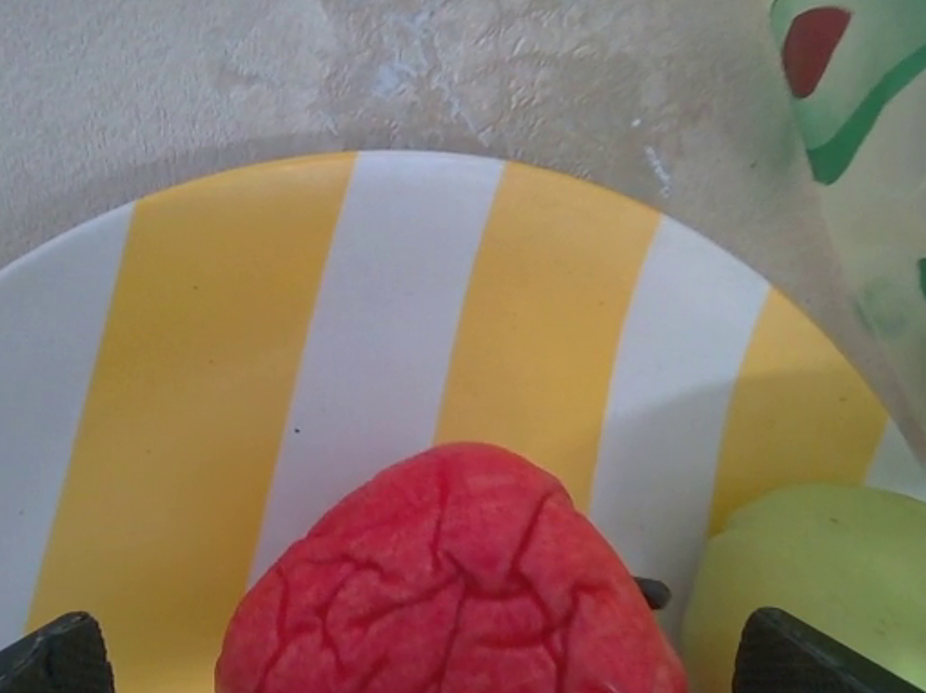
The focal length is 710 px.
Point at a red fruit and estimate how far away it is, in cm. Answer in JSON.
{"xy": [449, 668], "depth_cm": 8.1}
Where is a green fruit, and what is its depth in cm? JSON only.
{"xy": [877, 568], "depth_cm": 10.8}
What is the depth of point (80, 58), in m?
0.135
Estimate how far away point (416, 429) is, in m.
0.139
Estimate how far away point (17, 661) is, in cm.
7.7
